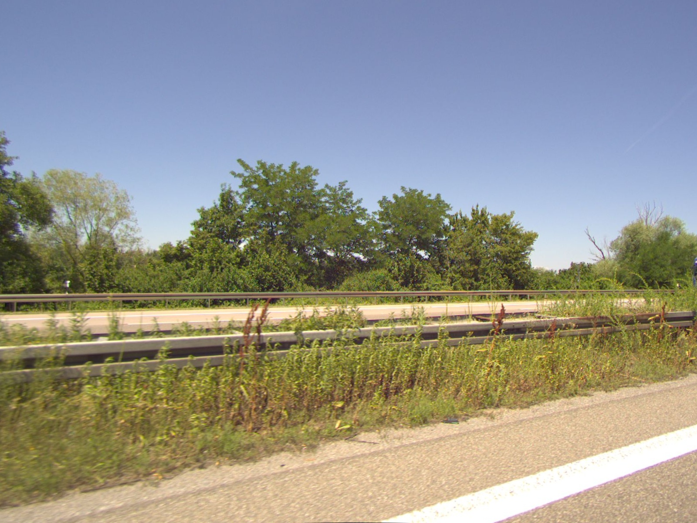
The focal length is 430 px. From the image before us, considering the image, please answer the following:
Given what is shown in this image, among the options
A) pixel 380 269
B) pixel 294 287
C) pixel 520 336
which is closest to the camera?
pixel 520 336

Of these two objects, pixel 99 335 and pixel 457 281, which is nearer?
pixel 99 335

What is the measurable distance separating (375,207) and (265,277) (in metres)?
13.3

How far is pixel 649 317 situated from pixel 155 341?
25.9 feet

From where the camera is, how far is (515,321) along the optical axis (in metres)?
6.32

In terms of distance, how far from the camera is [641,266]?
44.7m

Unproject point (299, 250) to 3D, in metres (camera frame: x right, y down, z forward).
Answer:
(-3.58, -0.74, 31.54)

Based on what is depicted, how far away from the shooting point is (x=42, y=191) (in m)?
23.1

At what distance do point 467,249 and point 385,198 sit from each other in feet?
28.8

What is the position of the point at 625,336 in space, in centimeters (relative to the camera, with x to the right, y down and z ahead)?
(495, 128, 753)

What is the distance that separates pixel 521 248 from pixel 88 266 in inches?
1276

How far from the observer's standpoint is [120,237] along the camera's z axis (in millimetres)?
28422

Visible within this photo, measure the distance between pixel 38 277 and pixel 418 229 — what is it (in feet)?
82.5

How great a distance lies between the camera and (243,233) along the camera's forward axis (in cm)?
2921

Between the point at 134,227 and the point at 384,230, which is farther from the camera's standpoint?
the point at 384,230

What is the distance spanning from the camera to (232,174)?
31.1 meters

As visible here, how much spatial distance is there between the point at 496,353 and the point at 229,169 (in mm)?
28310

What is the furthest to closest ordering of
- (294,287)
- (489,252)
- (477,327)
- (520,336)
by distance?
(489,252), (294,287), (520,336), (477,327)

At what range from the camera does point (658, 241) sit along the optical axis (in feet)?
148

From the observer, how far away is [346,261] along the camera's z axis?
37417 millimetres

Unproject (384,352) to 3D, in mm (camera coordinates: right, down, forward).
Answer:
(407, 984, 4830)

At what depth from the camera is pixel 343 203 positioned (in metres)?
36.2

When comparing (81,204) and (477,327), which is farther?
(81,204)
